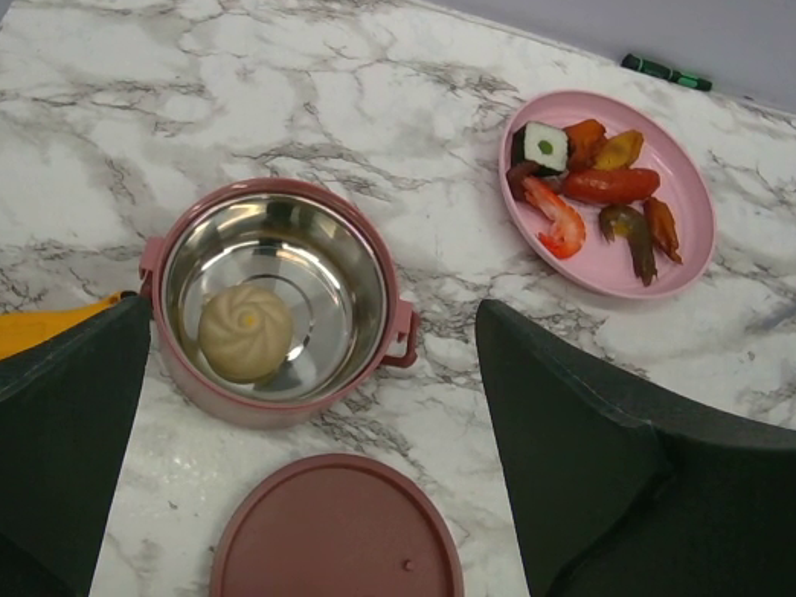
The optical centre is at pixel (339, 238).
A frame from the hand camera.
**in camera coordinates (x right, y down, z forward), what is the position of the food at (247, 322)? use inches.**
(-2.2, 2.0, 14.1)

